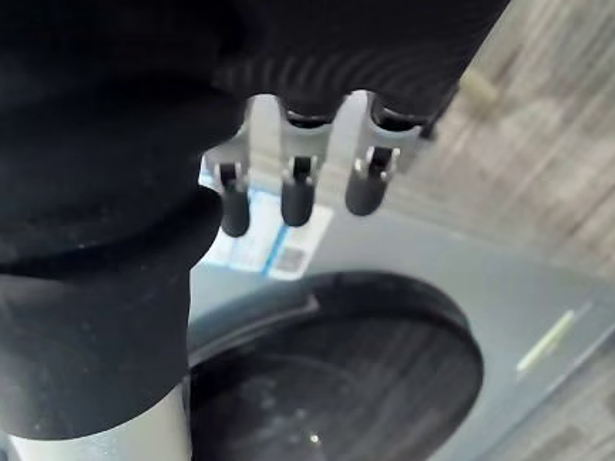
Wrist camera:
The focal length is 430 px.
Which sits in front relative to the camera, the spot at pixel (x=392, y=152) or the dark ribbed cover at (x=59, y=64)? the dark ribbed cover at (x=59, y=64)
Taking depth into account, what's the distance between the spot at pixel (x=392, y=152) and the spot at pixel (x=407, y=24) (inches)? 2.7 in
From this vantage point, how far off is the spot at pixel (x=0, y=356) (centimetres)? 6.1 cm
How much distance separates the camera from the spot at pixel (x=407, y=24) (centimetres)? 7.2 cm
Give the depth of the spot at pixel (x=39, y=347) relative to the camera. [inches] 2.4 in
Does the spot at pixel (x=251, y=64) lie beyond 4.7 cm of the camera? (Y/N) Y
